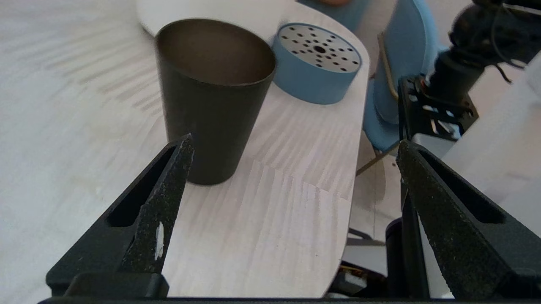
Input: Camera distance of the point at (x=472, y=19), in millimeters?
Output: ~455 millimeters.
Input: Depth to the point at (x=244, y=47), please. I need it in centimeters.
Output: ~21.6 centimeters.
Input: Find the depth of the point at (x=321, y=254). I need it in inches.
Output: ~9.2 inches.
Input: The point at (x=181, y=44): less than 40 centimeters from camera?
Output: Yes.
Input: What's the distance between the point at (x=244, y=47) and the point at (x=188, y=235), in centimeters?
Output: ~15.6 centimeters.
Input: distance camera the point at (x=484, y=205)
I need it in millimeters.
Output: ~86 millimeters.
